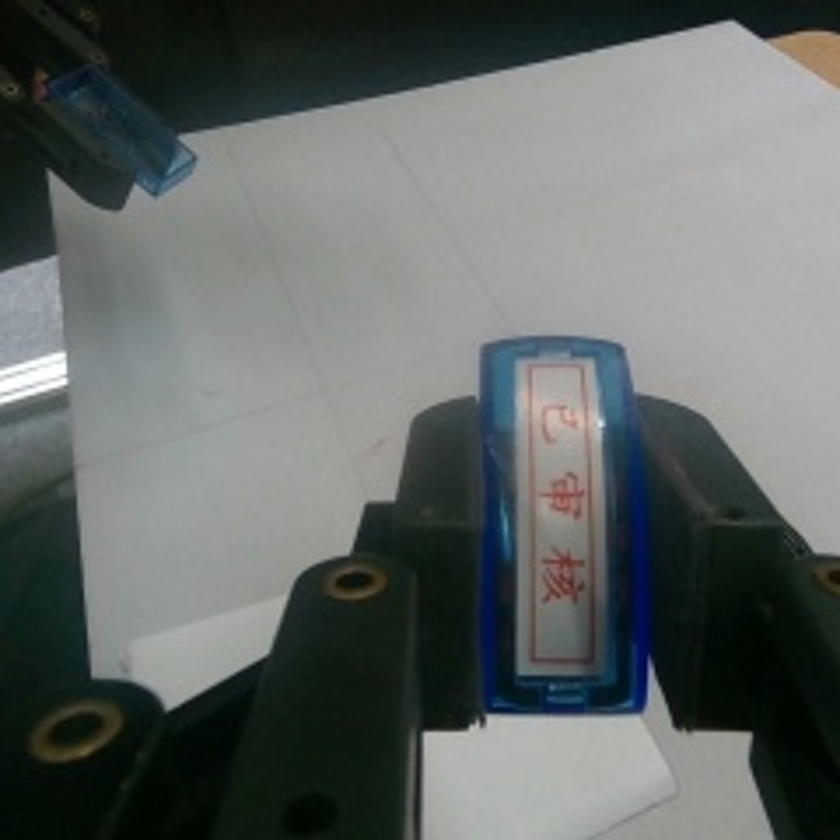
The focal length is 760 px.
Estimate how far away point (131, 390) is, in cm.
34.1
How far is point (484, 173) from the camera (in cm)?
44.9
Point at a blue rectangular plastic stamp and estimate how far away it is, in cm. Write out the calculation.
Position in the image: (561, 435)
Opposite edges: (561, 341), (566, 711)
Apparent span = sqrt((566 - 561)^2 + (711 - 341)^2) = 370 px
Real span: about 4.9 cm
Depth = focal length * real span / apparent span = 760 * 4.9 / 370 = 10.1 cm
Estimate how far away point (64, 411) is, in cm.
130.1
